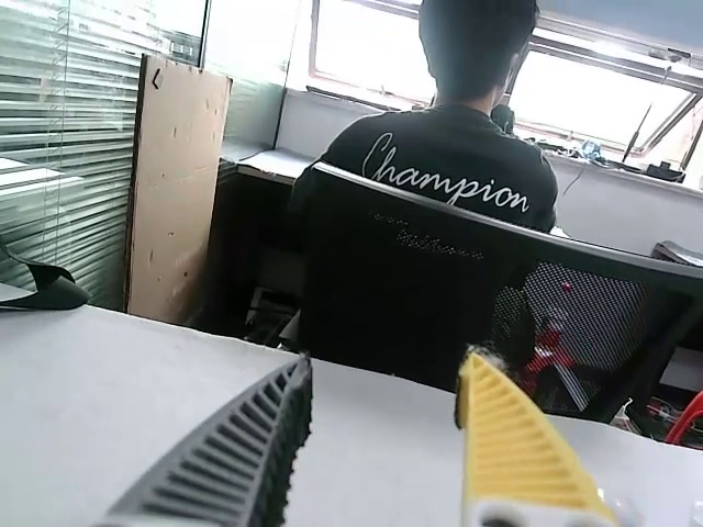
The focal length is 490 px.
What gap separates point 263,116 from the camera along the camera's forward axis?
6.119ft

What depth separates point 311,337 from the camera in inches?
26.12

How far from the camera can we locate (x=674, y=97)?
231.9 cm

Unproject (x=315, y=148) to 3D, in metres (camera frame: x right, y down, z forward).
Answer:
(-0.164, -0.503, 2.155)

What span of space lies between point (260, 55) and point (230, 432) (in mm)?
1748

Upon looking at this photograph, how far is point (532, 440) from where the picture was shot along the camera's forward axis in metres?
0.10

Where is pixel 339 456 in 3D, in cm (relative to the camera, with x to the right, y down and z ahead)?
(-1.1, 15.0, 38.8)

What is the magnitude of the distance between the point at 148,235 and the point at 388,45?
1.70 m

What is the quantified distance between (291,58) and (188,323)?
121.5cm

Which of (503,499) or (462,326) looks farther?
(462,326)

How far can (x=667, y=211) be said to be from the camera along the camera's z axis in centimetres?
219.1

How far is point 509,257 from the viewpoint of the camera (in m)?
0.49

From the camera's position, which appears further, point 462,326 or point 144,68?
point 144,68

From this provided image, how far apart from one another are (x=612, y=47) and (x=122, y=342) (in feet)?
8.24

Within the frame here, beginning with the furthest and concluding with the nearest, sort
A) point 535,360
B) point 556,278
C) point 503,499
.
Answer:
point 535,360 > point 556,278 > point 503,499

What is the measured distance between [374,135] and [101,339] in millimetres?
562

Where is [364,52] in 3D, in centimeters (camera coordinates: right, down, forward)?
(5.1, -101.1, 236.6)

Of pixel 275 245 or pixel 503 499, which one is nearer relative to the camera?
pixel 503 499

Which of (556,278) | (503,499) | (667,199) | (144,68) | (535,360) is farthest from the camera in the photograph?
(667,199)

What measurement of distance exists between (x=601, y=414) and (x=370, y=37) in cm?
212.0

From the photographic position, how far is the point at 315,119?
6.952 feet

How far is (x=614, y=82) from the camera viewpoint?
234.3 centimetres

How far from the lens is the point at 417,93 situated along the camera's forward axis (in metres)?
2.40
